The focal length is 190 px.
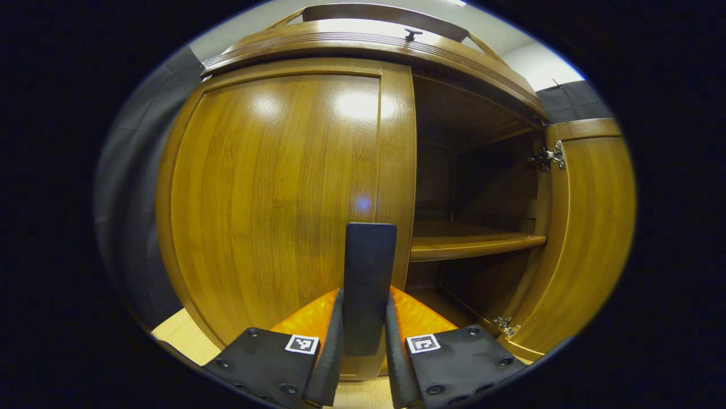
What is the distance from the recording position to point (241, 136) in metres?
0.129

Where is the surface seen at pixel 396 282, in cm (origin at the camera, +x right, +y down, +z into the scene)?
(3.0, 7.7, 15.1)

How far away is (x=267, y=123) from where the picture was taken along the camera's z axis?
0.432ft

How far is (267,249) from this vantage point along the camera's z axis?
5.66 inches

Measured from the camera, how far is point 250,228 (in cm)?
14.0

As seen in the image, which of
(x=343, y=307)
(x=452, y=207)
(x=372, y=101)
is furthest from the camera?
(x=452, y=207)

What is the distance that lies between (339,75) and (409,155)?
0.383 feet

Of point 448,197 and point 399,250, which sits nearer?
point 399,250

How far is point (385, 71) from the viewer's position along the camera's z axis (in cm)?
13.6

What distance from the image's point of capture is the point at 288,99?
0.432 feet

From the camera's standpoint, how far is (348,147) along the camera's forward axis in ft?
0.476

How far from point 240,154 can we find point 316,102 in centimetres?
8.8

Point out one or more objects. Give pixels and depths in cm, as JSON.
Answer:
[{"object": "black handle", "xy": [368, 284], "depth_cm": 11.3}]

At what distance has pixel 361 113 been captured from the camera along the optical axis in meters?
0.143

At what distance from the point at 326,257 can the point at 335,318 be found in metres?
0.066

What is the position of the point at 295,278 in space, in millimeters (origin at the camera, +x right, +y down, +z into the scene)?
(-62, 75, 149)

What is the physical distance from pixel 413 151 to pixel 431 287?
55.6 cm
